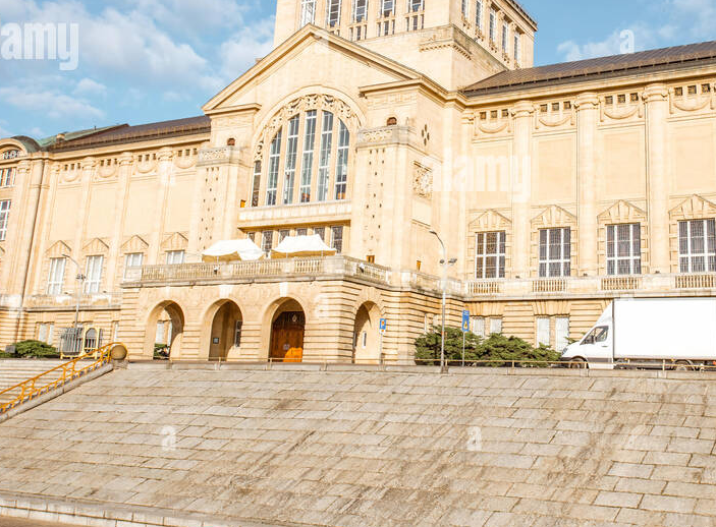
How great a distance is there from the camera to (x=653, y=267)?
121 ft

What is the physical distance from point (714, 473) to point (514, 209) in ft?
88.2

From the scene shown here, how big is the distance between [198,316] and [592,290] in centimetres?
1940

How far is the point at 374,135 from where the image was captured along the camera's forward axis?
41440 millimetres

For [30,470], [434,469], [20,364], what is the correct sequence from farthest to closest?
1. [20,364]
2. [30,470]
3. [434,469]

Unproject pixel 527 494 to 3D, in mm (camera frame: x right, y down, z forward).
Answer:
(3571, 4869, 16509)

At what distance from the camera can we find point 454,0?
47.8 m

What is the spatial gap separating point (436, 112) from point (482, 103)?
2.63 m

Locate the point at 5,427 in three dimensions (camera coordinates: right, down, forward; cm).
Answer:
(-1142, 535, 2833)

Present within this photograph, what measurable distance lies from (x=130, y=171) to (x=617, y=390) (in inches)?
1670

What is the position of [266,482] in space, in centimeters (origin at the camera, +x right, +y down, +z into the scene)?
(-212, 524, 1976)

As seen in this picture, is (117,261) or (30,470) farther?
(117,261)

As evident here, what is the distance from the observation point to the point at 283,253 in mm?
40074

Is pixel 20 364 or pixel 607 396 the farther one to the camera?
pixel 20 364

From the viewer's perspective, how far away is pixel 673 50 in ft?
134

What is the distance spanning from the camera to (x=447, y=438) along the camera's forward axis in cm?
2030

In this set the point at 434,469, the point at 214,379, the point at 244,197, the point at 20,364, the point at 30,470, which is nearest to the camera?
the point at 434,469

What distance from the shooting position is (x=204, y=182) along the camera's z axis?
1893 inches

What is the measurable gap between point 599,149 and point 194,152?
26.8m

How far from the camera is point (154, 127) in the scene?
59.3 m

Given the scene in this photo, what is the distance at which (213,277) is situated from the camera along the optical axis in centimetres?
4043

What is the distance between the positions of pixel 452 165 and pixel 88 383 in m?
21.4
